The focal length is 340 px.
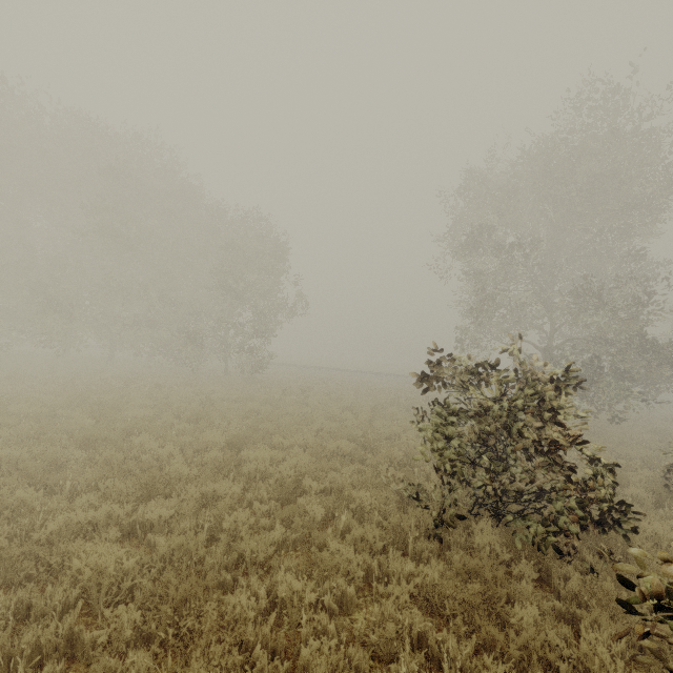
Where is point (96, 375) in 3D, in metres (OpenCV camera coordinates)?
(-12.91, 2.12, 18.08)

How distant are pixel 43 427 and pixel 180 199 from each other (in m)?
18.5

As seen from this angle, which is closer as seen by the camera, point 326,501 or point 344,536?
point 344,536

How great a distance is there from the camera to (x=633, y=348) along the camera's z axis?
49.0ft

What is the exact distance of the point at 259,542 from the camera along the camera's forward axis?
5191 millimetres

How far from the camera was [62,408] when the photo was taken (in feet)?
38.0

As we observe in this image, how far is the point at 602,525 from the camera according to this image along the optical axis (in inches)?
203

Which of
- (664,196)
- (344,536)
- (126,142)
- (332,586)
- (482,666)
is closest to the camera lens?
(482,666)

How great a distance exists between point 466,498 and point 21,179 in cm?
2850

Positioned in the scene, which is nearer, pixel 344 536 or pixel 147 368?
pixel 344 536

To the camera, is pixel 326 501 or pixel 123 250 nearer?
pixel 326 501

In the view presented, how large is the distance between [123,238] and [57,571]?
749 inches

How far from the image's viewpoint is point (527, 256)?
57.8 ft

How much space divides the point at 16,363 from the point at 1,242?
8.32 m

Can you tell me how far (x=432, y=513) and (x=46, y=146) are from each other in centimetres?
2839

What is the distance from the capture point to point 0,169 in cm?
2028

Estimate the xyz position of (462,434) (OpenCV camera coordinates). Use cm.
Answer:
(203, 159, 543)

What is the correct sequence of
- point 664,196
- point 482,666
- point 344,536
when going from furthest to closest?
point 664,196, point 344,536, point 482,666

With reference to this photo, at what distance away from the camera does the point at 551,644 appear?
3957mm

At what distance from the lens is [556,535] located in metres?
5.62

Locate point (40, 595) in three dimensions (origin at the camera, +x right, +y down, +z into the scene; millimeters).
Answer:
(-3230, 2828, 3672)

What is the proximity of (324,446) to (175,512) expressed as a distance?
5.02m

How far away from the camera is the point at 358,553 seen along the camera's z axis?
526 cm
